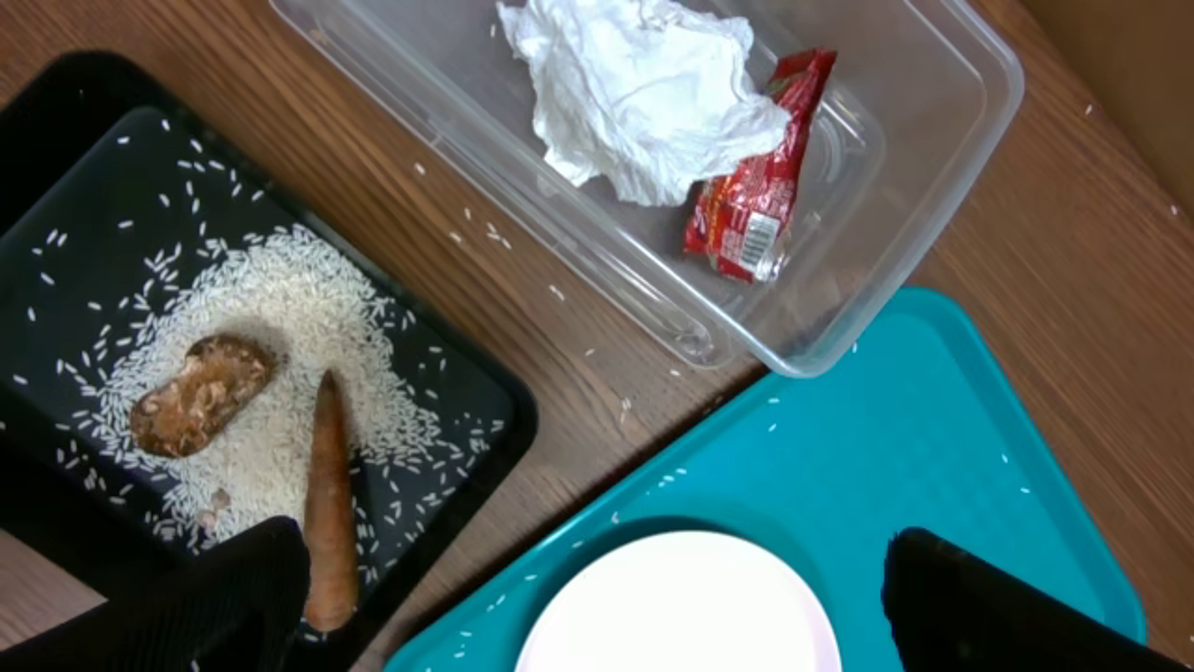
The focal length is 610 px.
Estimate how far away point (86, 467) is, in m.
0.29
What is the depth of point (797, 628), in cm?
34.8
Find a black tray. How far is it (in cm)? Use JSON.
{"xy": [81, 183], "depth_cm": 29.2}
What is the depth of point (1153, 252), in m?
0.41
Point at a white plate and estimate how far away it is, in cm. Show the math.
Position in the image: (691, 603)
Opposite edges: (551, 602), (818, 602)
Span in pixels = 818 - 551 = 267 px
True span ~ 15.3 cm
Distance = focal length * true span / span in pixels = 610 * 15.3 / 267 = 35.0 cm
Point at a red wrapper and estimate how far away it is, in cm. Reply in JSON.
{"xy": [739, 221], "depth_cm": 33.4}
